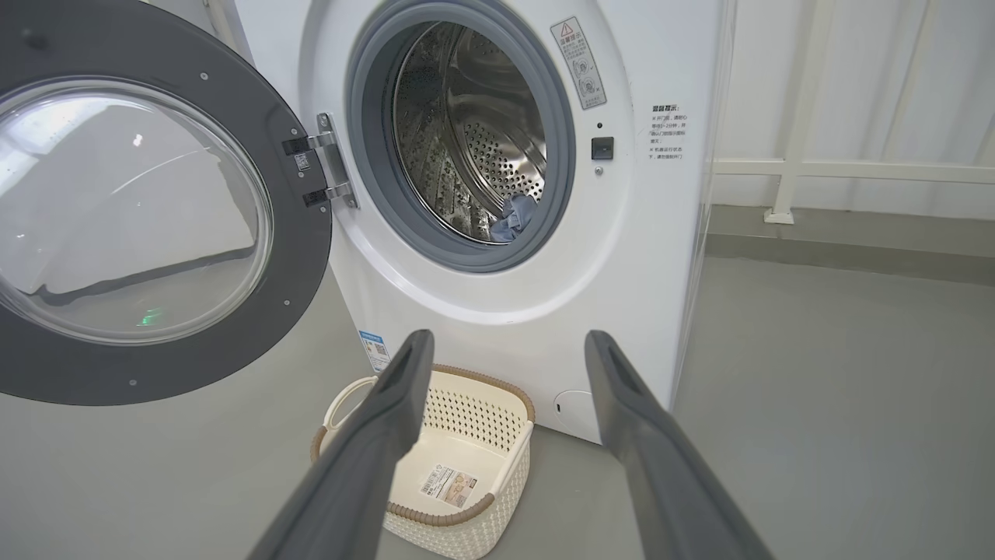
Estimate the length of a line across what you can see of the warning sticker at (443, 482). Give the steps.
Physical size ≈ 7.2 cm
Endpoints: (428, 476), (471, 494)
Size in the image = √((471 - 428)² + (494 - 476)²) = 47 px
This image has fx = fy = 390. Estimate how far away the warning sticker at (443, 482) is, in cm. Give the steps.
Depth = focal length × physical size / size in the image = 390 × 7.2 / 47 = 59.7 cm
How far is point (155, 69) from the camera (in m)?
0.372
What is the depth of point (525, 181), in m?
0.753
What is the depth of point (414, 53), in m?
0.500
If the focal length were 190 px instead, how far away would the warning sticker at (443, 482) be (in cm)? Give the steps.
Depth = focal length × physical size / size in the image = 190 × 7.2 / 47 = 29.1 cm
